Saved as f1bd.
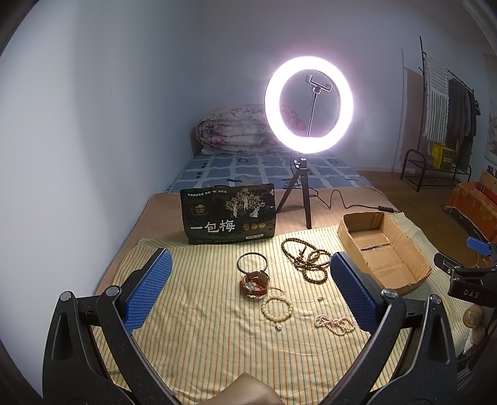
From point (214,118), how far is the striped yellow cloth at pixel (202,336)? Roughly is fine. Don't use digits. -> one hundred twenty centimetres
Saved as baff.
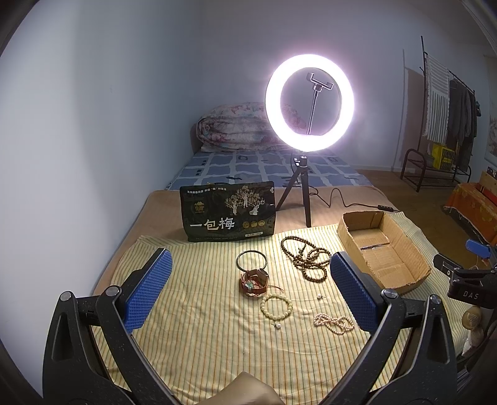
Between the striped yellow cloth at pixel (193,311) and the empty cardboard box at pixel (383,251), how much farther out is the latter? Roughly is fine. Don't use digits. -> ten centimetres
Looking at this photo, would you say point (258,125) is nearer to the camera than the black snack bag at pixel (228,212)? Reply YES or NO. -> NO
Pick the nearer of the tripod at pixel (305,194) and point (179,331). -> point (179,331)
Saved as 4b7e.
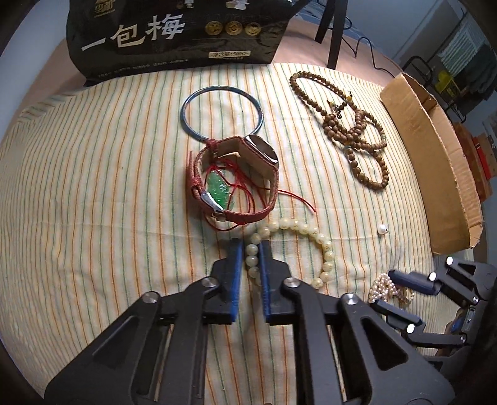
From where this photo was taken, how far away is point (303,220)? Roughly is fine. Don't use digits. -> thirteen centimetres
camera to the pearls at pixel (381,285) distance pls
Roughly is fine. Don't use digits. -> thirteen centimetres
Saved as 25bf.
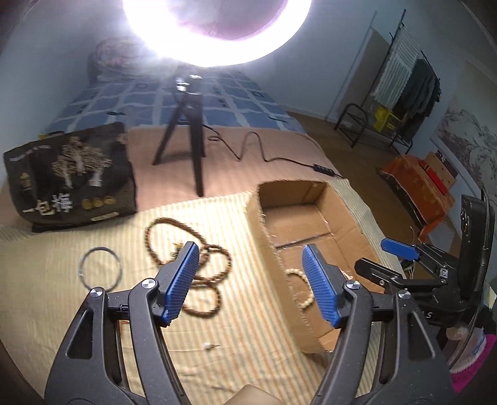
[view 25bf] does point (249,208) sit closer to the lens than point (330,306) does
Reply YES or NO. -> NO
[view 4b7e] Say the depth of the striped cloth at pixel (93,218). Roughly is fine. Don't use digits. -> ten centimetres
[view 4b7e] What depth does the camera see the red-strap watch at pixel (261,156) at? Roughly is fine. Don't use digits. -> twelve centimetres
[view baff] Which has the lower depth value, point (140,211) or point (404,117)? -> point (140,211)
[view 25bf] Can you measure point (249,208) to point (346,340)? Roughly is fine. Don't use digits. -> twenty-seven centimetres
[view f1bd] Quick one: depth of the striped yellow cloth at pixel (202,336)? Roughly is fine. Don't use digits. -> twenty-seven centimetres
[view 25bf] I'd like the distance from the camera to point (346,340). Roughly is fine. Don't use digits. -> five centimetres
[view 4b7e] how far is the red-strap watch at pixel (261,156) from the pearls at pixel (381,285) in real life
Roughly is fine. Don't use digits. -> fifteen centimetres
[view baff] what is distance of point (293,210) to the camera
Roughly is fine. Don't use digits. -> sixty-three centimetres
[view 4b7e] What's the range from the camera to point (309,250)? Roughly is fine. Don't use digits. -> thirteen centimetres
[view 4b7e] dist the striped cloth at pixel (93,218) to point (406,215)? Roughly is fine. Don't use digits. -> twenty-nine centimetres
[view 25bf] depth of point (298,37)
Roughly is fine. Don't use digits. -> one hundred eighteen centimetres
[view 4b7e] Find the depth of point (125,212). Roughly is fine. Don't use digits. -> eleven centimetres
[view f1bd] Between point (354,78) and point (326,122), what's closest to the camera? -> point (326,122)
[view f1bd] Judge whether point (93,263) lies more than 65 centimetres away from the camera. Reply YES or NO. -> NO
